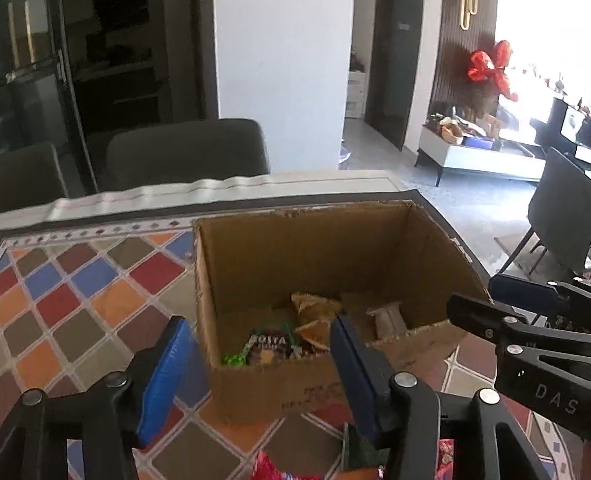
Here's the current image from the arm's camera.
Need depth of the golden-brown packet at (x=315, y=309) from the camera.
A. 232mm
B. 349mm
B
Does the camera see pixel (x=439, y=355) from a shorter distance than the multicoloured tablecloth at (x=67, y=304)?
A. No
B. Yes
B
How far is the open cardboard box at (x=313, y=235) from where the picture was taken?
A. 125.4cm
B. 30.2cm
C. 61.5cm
B
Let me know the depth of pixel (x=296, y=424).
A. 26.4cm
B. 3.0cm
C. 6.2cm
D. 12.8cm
A
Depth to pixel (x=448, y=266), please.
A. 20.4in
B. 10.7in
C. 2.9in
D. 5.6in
B
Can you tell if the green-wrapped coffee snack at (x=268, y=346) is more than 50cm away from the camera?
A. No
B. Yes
A
